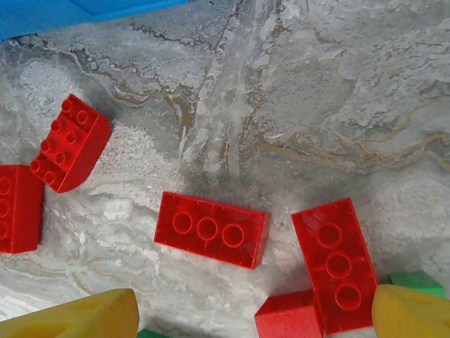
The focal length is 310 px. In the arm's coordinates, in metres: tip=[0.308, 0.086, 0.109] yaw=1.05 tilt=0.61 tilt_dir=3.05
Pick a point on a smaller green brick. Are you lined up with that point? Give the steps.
Smaller green brick: at (418, 280)
Spot straight below the gripper: (300, 260)
Offset right in the image ≈ 0.060 m
Offset up in the image ≈ -0.006 m
Image right, in the arm's axes = (cos(yaw), sin(yaw)) = (cos(1.05), sin(1.05)) = (0.498, 0.867)
Image up, in the arm's axes = (-sin(yaw), cos(yaw)) = (-0.867, 0.498)
Move = offset right * image right + offset up * image up = 0.060 * (0.498, 0.867) + (-0.006) * (-0.867, 0.498) = (0.035, 0.049) m
Goal = tip + move = (0.308, 0.086) + (0.035, 0.049) = (0.343, 0.135) m
Distance to move = sqrt(0.035^2 + 0.049^2) = 0.060 m
Lined up (within 0.02 m)? 0.060 >= 0.02, so no
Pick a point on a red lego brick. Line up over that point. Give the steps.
Red lego brick: at (225, 233)
Spot straight below the gripper: (300, 260)
Offset right in the image ≈ -0.038 m
Offset up in the image ≈ 0.018 m
Image right, in the arm's axes = (cos(yaw), sin(yaw)) = (cos(1.05), sin(1.05)) = (0.498, 0.867)
Image up, in the arm's axes = (-sin(yaw), cos(yaw)) = (-0.867, 0.498)
Move = offset right * image right + offset up * image up = -0.038 * (0.498, 0.867) + 0.018 * (-0.867, 0.498) = (-0.035, -0.024) m
Goal = tip + move = (0.308, 0.086) + (-0.035, -0.024) = (0.273, 0.062) m
Distance to move = sqrt((-0.035)^2 + (-0.024)^2) = 0.042 m
Already lined up (within 0.02 m)? 0.042 >= 0.02, so no
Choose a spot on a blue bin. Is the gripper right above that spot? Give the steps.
Blue bin: at (25, 16)
Spot straight below the gripper: (300, 260)
Offset right in the image ≈ -0.163 m
Offset up in the image ≈ 0.159 m
Image right, in the arm's axes = (cos(yaw), sin(yaw)) = (cos(1.05), sin(1.05)) = (0.498, 0.867)
Image up, in the arm's axes = (-sin(yaw), cos(yaw)) = (-0.867, 0.498)
Move = offset right * image right + offset up * image up = -0.163 * (0.498, 0.867) + 0.159 * (-0.867, 0.498) = (-0.219, -0.062) m
Goal = tip + move = (0.308, 0.086) + (-0.219, -0.062) = (0.089, 0.024) m
Distance to move = sqrt((-0.219)^2 + (-0.062)^2) = 0.228 m
Lined up (within 0.02 m)? 0.228 >= 0.02, so no
